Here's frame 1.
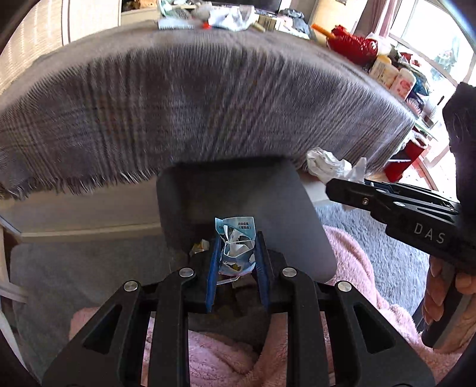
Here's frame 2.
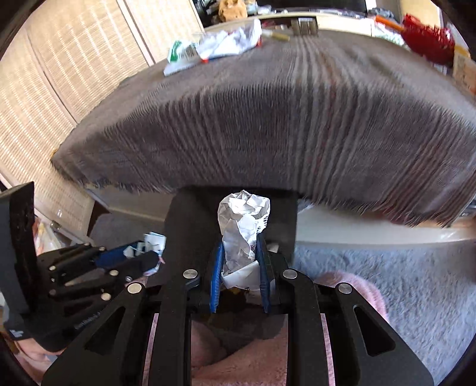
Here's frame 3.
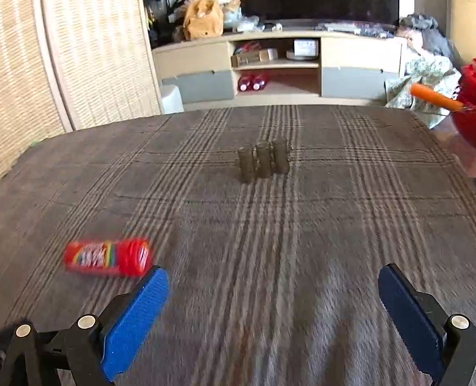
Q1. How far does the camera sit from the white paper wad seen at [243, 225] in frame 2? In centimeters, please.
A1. 11.7 centimeters.

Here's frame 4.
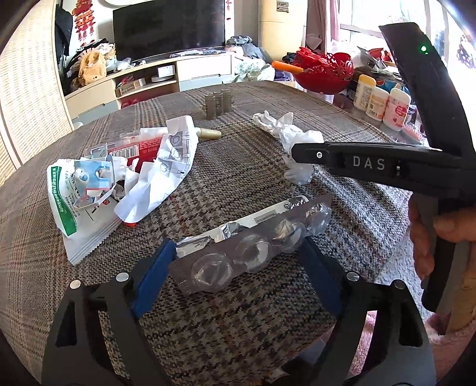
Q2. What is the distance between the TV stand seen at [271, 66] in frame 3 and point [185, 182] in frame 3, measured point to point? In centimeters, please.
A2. 127.4 centimeters.

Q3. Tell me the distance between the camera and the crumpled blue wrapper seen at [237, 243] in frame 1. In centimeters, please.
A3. 11.9 centimeters.

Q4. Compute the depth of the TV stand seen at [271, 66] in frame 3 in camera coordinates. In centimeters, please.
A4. 134.6 centimeters.

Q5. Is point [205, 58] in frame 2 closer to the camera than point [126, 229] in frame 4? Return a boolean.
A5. False

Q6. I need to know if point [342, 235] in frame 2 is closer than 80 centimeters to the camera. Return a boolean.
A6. True

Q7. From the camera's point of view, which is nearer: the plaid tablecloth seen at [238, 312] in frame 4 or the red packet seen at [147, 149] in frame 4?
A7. The plaid tablecloth.

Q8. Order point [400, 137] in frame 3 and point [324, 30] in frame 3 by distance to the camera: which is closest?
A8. Point [400, 137] in frame 3.

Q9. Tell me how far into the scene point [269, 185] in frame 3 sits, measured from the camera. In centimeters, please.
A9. 28.5 centimeters.

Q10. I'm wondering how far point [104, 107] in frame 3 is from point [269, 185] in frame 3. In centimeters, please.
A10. 83.3 centimeters.

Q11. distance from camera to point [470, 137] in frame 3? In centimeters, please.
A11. 27.7 centimeters.

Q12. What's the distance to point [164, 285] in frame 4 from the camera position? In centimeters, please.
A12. 9.6 centimeters.

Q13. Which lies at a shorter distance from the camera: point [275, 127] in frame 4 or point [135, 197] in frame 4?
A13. Point [135, 197] in frame 4.

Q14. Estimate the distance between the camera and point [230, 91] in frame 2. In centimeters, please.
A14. 12.4 centimeters.

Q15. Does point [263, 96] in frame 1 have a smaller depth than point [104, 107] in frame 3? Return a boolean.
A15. True

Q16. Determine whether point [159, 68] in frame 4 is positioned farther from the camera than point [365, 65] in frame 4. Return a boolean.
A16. True

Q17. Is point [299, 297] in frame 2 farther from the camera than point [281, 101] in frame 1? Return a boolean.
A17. False

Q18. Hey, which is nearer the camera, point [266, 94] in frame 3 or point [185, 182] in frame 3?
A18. Point [185, 182] in frame 3.

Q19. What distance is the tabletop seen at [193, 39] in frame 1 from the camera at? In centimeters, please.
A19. 11.1 centimeters.

